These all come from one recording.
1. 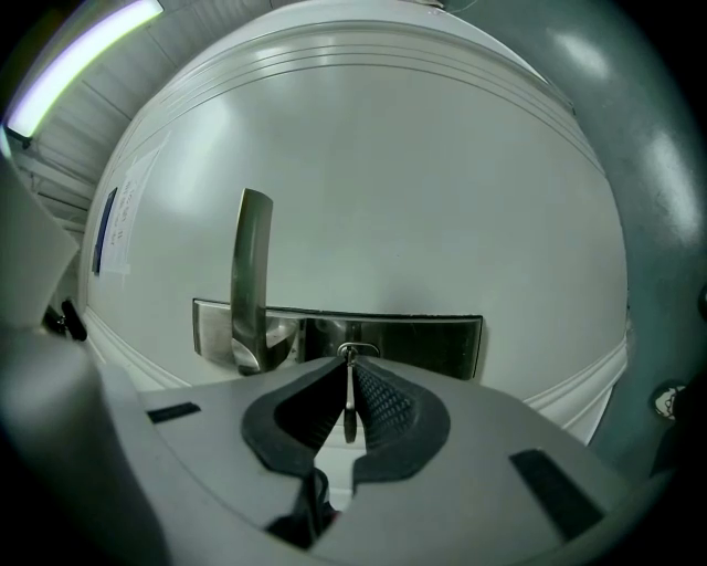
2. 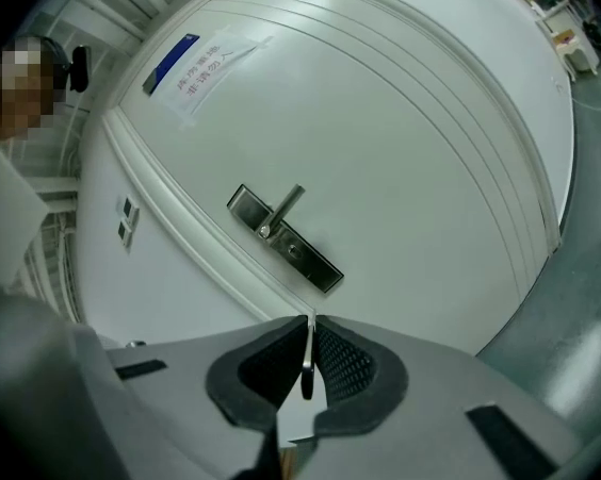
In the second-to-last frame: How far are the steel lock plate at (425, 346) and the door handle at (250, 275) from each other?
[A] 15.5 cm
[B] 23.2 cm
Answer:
A
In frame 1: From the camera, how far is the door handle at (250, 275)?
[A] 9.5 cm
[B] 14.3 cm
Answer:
A
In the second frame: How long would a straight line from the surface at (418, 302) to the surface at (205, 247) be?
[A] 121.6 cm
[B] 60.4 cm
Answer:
B
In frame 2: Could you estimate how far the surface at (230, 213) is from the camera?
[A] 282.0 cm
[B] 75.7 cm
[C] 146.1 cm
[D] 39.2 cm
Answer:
D
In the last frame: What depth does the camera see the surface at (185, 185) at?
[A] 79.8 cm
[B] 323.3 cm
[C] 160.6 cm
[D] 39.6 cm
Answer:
D
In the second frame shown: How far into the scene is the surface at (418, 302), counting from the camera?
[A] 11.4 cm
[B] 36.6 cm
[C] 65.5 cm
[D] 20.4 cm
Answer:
B
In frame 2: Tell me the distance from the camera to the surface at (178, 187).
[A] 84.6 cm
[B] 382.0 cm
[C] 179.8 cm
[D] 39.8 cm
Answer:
D
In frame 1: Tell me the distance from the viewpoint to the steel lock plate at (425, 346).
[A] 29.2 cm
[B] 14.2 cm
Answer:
B
